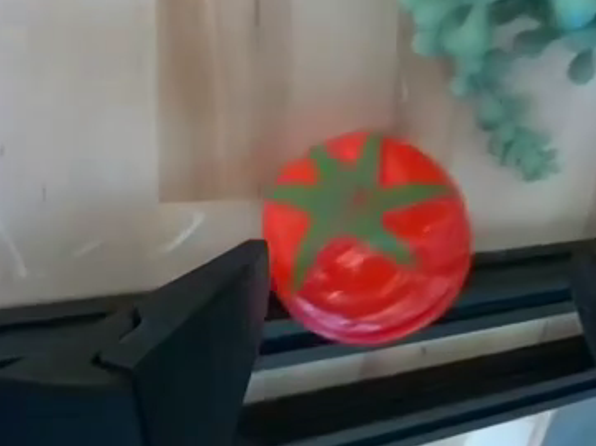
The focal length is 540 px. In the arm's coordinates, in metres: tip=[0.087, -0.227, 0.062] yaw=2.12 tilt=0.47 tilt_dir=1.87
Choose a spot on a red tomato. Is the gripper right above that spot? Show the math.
Red tomato: pixel (368, 240)
Where the gripper would land: (365, 203)
Gap right in the image: about -0.002 m
Gap up in the image: about -0.006 m
Image right, in the arm's axes = (cos(yaw), sin(yaw)) = (cos(2.12), sin(2.12)) = (-0.522, 0.853)
Image up, in the arm's axes = (-sin(yaw), cos(yaw)) = (-0.853, -0.522)
Move = gap right * image right + gap up * image up = -0.002 * (-0.522, 0.853) + (-0.006) * (-0.853, -0.522) = (0.006, 0.001) m
New position = tip + move = (0.087, -0.227) + (0.006, 0.001) = (0.093, -0.226) m
Length of the move = sqrt(0.006^2 + 0.001^2) = 0.006 m
Lined up (within 0.02 m)? 0.006 < 0.02, so yes
